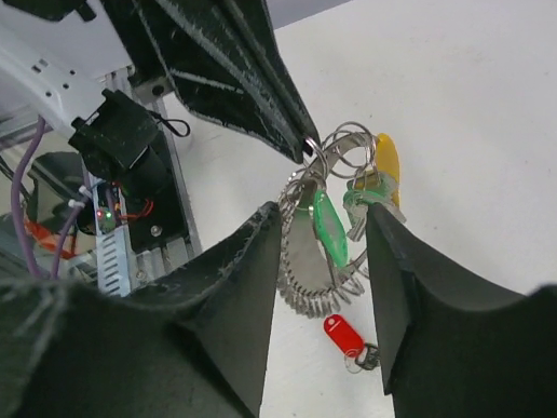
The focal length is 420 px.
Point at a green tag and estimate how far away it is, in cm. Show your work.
Position in the image: (329, 228)
Edges: (316, 235), (341, 223)
Size in pixels = √((341 - 316)² + (235 - 223)²) = 28 px
Real size ≈ 1.2 cm
Depth = focal length · real size / size in pixels = 420 · 1.2 / 28 = 18.0 cm
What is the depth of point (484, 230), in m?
0.46
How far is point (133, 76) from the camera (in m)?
0.21
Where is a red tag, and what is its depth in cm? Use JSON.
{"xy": [337, 326], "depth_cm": 41.2}
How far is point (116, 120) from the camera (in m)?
0.46
